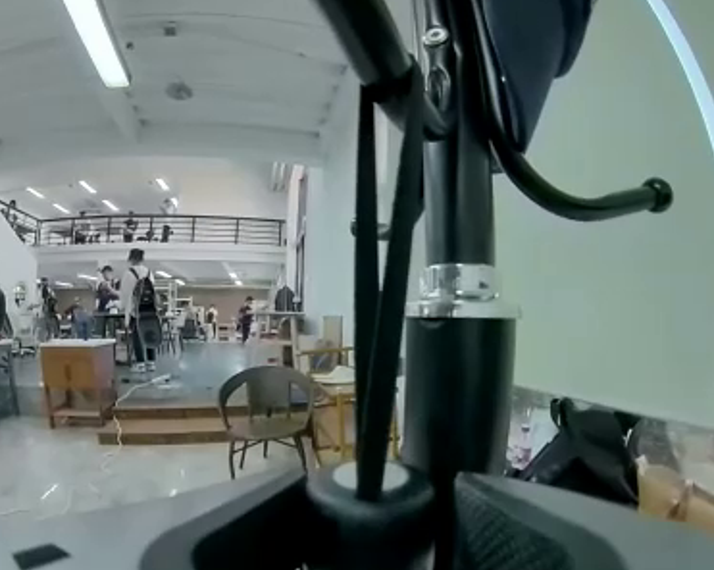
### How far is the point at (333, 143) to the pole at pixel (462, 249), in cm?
287.6 centimetres.

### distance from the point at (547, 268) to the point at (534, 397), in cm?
40.5 centimetres.

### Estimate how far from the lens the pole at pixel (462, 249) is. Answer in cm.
11.0 centimetres.

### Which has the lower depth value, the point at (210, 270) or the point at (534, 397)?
The point at (534, 397).

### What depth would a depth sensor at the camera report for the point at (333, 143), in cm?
266.1 centimetres.

